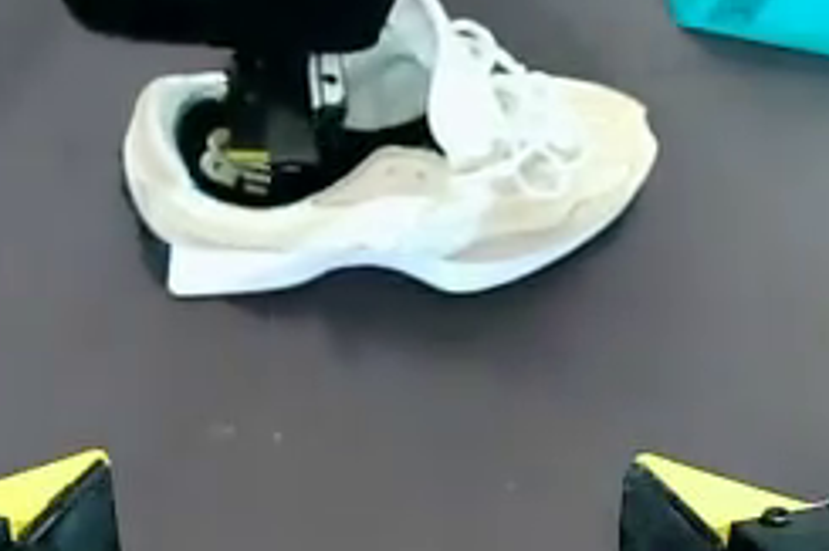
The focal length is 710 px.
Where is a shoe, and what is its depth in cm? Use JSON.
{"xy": [516, 163], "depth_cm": 32.7}
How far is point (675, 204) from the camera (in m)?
0.429
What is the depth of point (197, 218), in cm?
31.7
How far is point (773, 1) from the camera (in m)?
0.451
